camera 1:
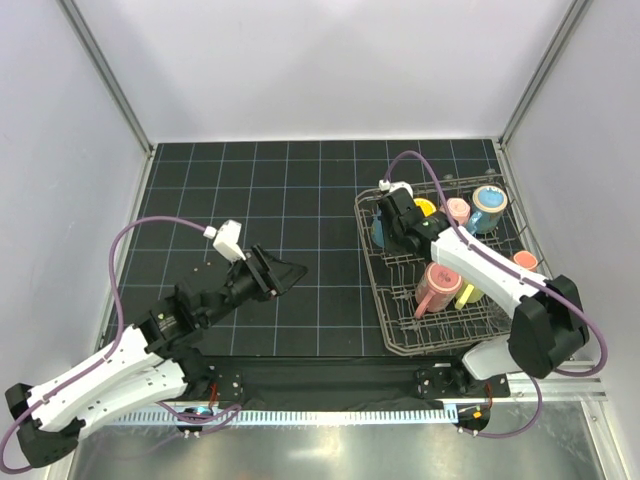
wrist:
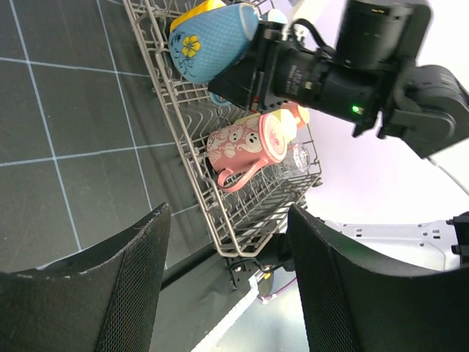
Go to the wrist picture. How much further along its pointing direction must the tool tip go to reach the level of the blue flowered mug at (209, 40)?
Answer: Estimated 10.4 inches.
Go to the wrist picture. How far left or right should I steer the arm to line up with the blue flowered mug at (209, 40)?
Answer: Maybe 1.0 inches left.
